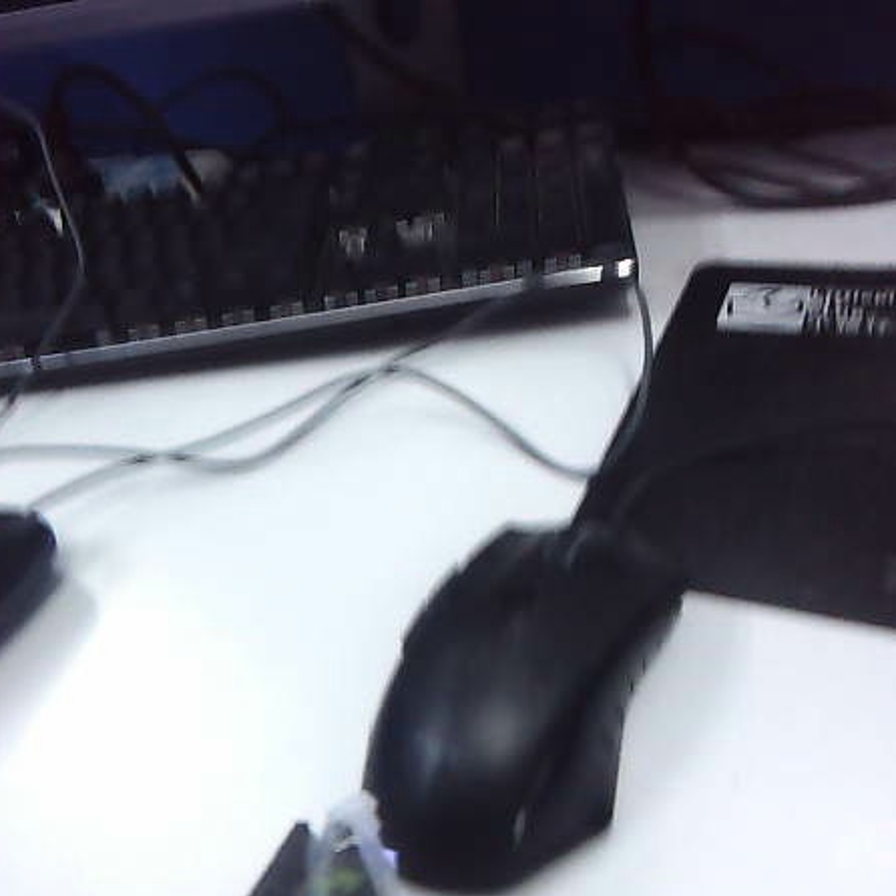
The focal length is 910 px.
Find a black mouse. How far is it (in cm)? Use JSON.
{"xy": [495, 748], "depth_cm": 21.6}
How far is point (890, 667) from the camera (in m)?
0.25
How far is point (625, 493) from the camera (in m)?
0.32
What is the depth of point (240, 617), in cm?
31.1
